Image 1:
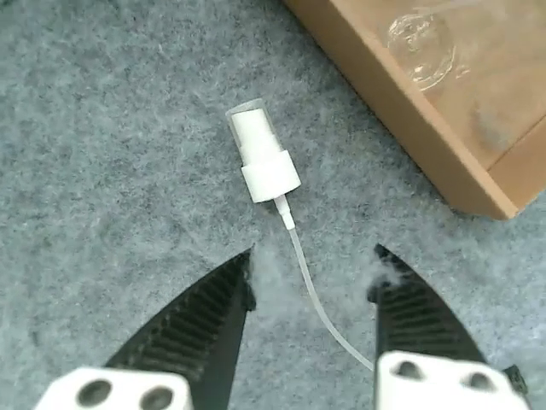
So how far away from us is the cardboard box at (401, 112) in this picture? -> 15.8 centimeters.
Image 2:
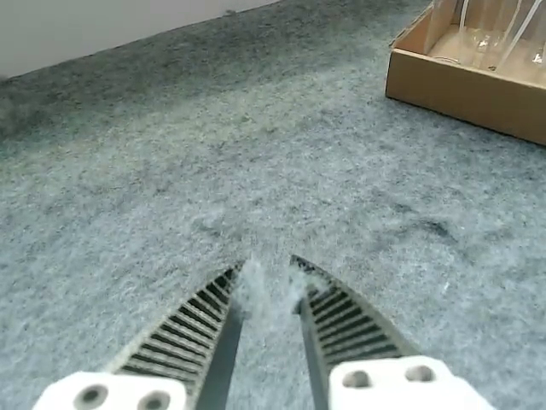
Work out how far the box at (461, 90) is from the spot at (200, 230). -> 20.7 centimeters.
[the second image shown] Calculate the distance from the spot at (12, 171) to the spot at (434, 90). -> 32.4 centimeters.
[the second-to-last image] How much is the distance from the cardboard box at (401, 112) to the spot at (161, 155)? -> 10.5 centimeters.
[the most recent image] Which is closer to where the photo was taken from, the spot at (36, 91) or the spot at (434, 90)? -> The spot at (434, 90).
